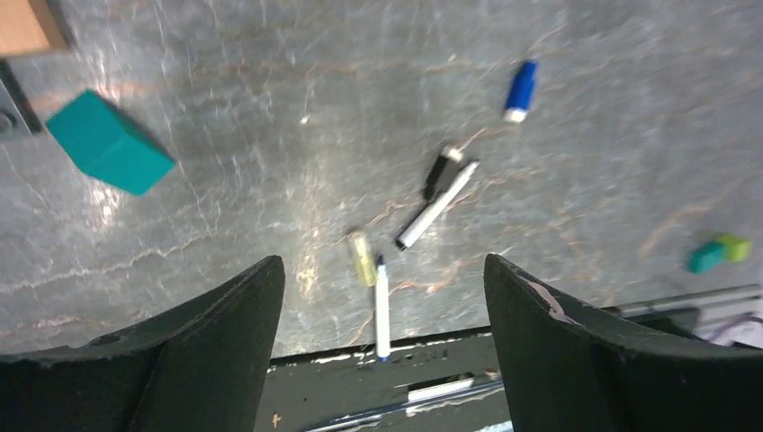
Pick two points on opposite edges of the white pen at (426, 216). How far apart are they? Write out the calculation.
Physical span ≈ 8.4 cm
Edges: (398, 247), (478, 162)
Span in the image = √((478 − 398)² + (247 − 162)²) = 117 px
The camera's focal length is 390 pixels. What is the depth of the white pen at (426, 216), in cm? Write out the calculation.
Distance from the camera = focal length × physical span / span in the image = 390 × 8.4 / 117 = 28.0 cm
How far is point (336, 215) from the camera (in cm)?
25.1
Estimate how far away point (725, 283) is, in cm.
54.9
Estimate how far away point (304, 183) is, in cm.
23.5
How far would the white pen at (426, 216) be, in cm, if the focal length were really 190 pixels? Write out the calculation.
Distance from the camera = focal length × physical span / span in the image = 190 × 8.4 / 117 = 13.6 cm
